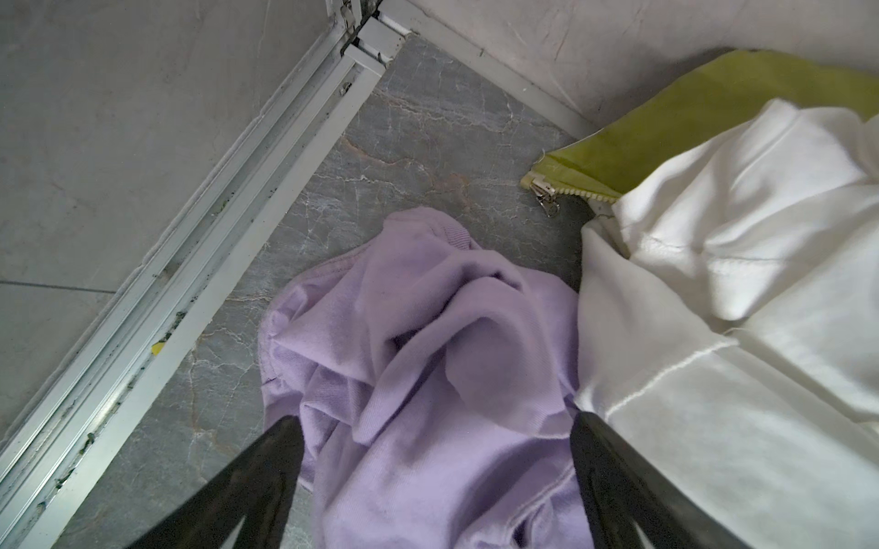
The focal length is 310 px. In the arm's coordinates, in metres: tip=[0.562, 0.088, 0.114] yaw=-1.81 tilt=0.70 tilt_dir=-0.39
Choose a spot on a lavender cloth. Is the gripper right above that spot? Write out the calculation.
Lavender cloth: pixel (419, 340)
Where the gripper would land: (429, 422)
Error right in the picture: about -0.005 m
Error up in the picture: about 0.028 m
Picture right, in the arm's axes = (cos(yaw), sin(yaw)) = (cos(-1.81), sin(-1.81)) = (-0.237, -0.972)
Picture up, in the arm's axes = (-sin(yaw), cos(yaw)) = (0.972, -0.237)
Move = error right * picture right + error up * picture up = -0.005 * (-0.237, -0.972) + 0.028 * (0.972, -0.237) = (0.028, -0.002) m
New position = tip + move = (0.562, 0.088) + (0.028, -0.002) = (0.590, 0.086) m
Distance to move = sqrt(0.028^2 + (-0.002)^2) = 0.028 m
Lined up (within 0.02 m)? 0.028 >= 0.02, so no
